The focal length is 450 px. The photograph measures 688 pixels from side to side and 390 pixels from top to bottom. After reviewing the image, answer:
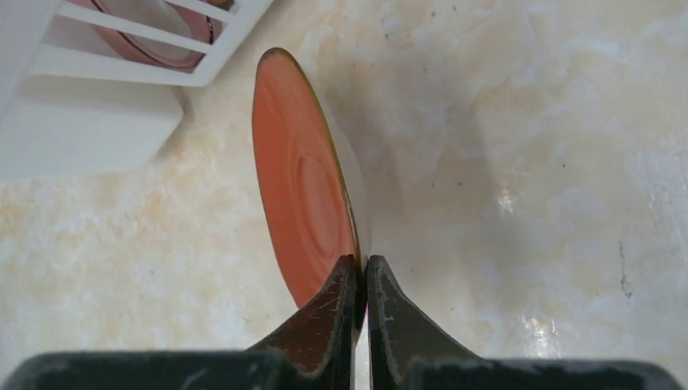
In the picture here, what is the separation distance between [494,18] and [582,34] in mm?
38

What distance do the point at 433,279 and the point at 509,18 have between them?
123 mm

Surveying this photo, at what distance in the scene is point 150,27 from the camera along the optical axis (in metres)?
0.206

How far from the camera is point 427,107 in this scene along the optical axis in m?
0.212

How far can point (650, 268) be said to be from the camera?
167mm

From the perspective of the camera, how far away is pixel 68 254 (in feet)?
1.220

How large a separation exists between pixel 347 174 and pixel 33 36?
0.419 ft

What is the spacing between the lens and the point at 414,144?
0.217m

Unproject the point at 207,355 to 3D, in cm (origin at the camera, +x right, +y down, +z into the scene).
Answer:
(-1.0, 1.2, 3.4)

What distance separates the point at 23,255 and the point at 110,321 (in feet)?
0.415

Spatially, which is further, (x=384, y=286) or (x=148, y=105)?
(x=148, y=105)

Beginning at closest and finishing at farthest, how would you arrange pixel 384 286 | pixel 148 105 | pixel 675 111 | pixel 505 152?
1. pixel 384 286
2. pixel 675 111
3. pixel 505 152
4. pixel 148 105

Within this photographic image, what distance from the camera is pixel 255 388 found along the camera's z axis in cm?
3.2

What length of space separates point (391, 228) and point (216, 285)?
0.422 ft

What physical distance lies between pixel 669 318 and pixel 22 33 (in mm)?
260

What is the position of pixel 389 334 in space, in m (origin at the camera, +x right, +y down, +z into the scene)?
(0.008, 0.026, 0.082)

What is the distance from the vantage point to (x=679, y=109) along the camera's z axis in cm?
16.0

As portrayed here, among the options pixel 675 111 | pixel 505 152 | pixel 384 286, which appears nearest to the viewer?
pixel 384 286

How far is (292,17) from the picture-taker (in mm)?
250

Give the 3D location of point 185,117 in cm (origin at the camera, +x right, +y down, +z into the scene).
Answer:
(-10.1, -5.0, 29.6)

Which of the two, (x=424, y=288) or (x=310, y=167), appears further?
(x=424, y=288)

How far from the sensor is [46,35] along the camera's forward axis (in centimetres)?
18.0

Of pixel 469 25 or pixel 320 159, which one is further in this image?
pixel 469 25
